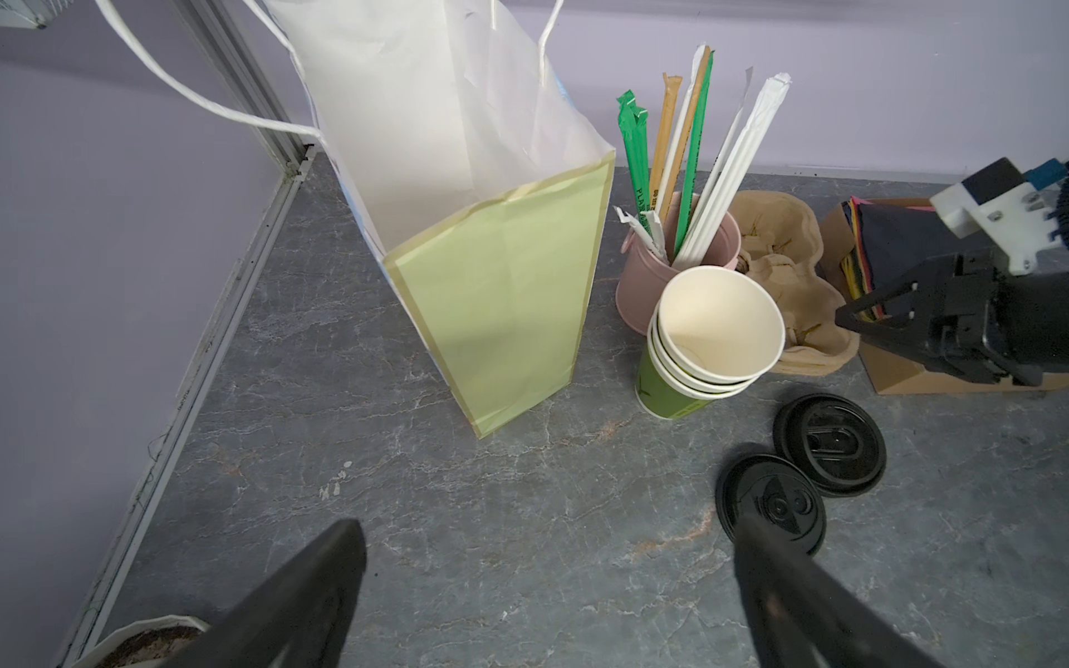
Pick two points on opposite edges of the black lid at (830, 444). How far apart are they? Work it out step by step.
True size ≈ 8.0 cm
Opposite edges: (804, 473), (863, 410)
Size in the image = √((863 − 804)² + (473 − 410)²) = 86 px
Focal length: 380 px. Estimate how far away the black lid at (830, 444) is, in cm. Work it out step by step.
Depth = focal length × true size / size in the image = 380 × 8.0 / 86 = 35.3 cm
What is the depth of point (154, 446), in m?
0.407
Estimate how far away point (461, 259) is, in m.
0.164
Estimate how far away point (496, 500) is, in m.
0.350
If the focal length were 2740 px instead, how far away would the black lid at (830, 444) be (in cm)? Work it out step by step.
Depth = focal length × true size / size in the image = 2740 × 8.0 / 86 = 254.9 cm
